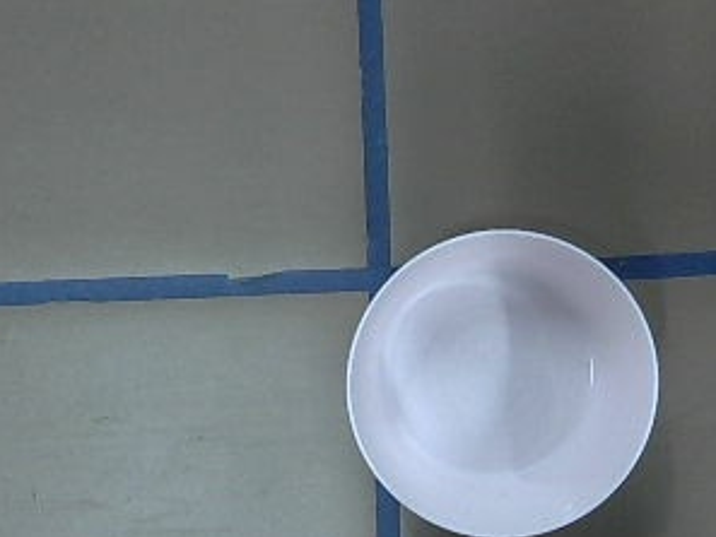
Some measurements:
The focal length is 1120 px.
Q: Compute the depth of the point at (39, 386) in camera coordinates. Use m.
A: 0.473 m.
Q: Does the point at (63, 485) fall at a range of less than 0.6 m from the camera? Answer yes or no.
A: Yes.
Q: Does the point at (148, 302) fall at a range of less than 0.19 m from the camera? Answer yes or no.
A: No.
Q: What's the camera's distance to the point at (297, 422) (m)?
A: 0.471 m.
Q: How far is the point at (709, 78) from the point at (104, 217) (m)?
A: 0.257 m.
